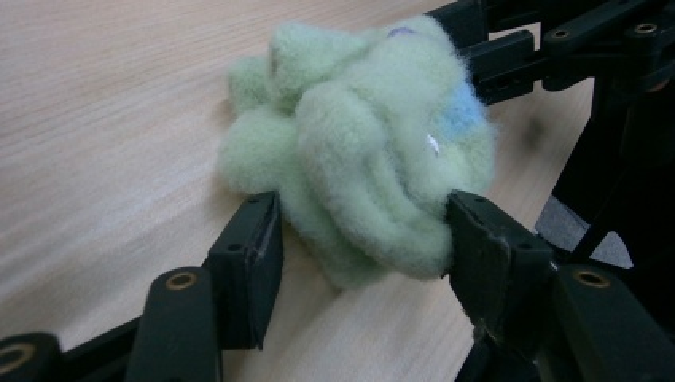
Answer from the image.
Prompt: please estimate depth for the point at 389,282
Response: 12.5 cm

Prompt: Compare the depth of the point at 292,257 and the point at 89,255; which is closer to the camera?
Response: the point at 89,255

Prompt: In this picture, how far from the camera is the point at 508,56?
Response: 12.7 cm

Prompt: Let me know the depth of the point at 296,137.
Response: 9.9 cm

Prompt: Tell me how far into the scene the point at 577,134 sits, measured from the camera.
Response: 23.0 cm

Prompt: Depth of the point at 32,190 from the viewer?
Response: 9.0 cm

